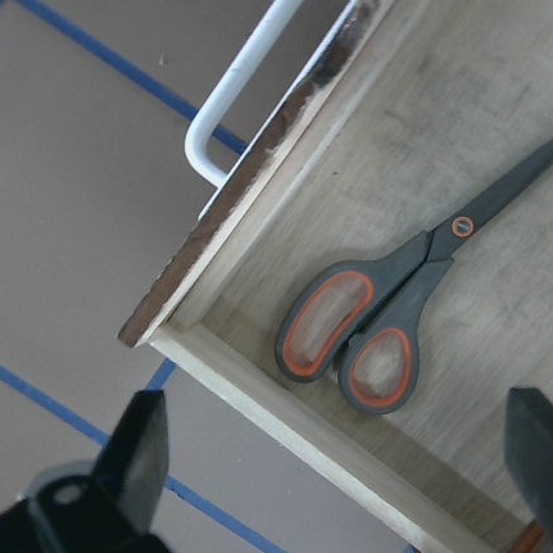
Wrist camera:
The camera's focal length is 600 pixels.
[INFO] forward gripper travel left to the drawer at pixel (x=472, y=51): 0.175m.
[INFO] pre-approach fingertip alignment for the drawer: Right by 0.076m and up by 0.108m.
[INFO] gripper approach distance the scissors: 0.149m.
